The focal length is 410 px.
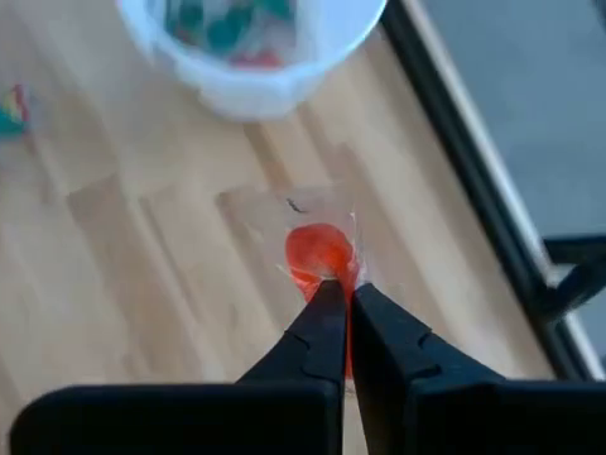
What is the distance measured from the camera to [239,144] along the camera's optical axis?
0.311 metres

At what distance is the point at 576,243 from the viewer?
14.15 inches

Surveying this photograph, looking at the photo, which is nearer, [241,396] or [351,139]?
[241,396]

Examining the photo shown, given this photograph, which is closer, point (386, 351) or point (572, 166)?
point (386, 351)

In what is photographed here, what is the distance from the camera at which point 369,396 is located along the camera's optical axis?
80mm

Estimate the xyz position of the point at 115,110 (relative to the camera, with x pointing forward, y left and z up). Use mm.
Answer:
(299, 136, 85)

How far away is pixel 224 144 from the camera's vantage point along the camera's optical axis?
309mm

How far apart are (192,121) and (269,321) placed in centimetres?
15.9

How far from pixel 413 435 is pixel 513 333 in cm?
32.2

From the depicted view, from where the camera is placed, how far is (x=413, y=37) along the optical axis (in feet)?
1.088

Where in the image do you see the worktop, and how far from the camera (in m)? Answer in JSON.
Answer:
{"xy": [164, 264], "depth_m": 0.295}

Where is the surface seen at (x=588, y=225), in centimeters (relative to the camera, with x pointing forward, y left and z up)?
(136.1, -97.0, 0.7)

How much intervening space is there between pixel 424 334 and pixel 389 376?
0.011m

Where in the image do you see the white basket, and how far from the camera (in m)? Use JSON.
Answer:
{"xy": [254, 57], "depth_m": 0.306}

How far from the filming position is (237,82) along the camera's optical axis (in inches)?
7.89

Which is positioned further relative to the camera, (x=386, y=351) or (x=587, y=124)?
(x=587, y=124)

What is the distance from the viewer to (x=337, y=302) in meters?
0.090

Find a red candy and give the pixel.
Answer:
(317, 253)

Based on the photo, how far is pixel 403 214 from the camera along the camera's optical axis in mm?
327

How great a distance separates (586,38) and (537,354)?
1.563 metres
